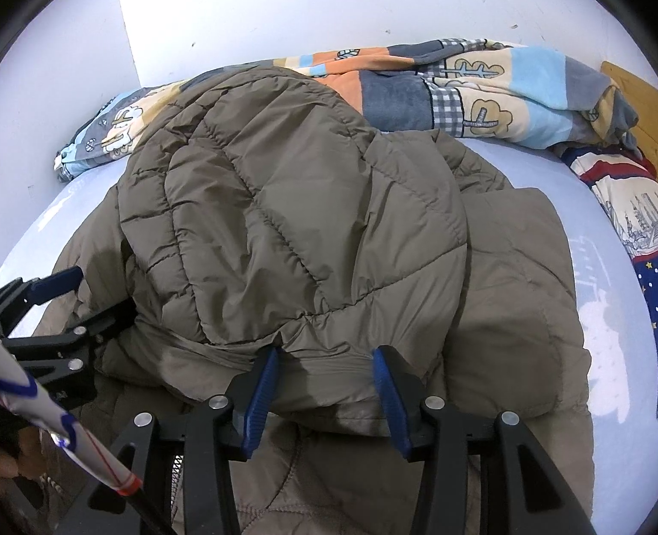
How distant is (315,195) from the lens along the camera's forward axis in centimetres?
12.7

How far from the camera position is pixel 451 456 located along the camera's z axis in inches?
1.87

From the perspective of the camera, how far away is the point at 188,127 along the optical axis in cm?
13.5

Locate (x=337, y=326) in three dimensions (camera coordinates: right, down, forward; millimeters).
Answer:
(4, 26, 114)

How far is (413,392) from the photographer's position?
0.247 ft

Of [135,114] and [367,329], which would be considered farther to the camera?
[135,114]

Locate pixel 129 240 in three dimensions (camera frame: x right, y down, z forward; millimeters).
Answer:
(-110, -17, 114)

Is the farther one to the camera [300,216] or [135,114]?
[135,114]

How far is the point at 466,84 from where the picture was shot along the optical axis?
1.098ft

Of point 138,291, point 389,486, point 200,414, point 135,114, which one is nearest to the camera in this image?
point 200,414

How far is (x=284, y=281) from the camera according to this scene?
0.117 meters

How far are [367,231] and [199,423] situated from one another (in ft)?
0.353

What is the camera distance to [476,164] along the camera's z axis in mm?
221

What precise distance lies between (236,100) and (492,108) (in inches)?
16.51

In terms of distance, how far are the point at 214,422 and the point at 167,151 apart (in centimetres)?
14.9

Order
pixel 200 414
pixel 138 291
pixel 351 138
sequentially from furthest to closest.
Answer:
pixel 351 138 → pixel 138 291 → pixel 200 414

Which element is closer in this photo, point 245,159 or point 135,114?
point 245,159

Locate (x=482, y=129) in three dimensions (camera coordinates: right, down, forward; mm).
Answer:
(268, -246, 356)

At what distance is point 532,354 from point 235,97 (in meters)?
0.236

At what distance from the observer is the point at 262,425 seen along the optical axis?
0.228 ft

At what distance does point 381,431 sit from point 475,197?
0.599 ft

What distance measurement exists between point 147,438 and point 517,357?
0.162m

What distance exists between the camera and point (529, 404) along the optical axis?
9.5 cm
